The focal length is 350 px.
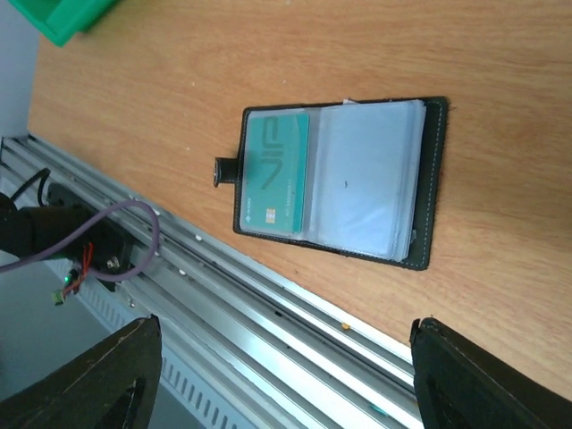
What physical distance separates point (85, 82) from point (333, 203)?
38.8 cm

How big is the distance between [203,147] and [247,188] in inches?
2.88

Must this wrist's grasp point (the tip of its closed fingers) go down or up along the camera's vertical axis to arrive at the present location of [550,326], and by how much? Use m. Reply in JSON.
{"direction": "down", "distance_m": 0.025}

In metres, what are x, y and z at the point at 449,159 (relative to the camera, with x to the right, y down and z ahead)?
(0.097, -0.031, 0.205)

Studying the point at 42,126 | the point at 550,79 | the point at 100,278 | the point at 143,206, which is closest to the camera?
the point at 550,79

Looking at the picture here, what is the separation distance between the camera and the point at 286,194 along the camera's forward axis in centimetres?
25.9

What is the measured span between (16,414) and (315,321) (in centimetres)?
22.5

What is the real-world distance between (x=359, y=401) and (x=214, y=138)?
0.24 meters

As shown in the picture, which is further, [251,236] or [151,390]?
[251,236]

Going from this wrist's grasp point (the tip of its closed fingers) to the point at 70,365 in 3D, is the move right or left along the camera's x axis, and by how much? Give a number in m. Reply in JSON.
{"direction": "left", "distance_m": 0.041}

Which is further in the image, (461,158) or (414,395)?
(414,395)

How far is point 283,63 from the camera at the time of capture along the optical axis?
0.27 metres

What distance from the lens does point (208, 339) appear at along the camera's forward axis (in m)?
0.32

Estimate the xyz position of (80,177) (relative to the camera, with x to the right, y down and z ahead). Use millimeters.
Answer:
(-264, -45, 455)

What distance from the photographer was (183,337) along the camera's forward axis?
335 millimetres

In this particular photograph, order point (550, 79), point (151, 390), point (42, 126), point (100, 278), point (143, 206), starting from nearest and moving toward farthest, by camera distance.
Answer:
1. point (151, 390)
2. point (550, 79)
3. point (143, 206)
4. point (100, 278)
5. point (42, 126)

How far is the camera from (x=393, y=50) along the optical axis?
0.730ft

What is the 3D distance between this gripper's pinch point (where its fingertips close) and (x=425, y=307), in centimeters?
14.8

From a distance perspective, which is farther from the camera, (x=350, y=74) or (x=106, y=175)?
(x=106, y=175)

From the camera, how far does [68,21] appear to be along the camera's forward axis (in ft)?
1.29

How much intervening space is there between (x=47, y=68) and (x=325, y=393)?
22.15 inches

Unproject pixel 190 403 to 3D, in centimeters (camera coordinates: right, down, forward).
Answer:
(-8.8, 18.1, 33.0)

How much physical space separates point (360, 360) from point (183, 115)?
0.26 meters

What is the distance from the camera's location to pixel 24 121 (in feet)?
1.99

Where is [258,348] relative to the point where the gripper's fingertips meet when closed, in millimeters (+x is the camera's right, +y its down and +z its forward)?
(-21, 78, 193)

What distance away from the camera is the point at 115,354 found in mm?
71

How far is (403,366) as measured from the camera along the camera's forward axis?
23.2 centimetres
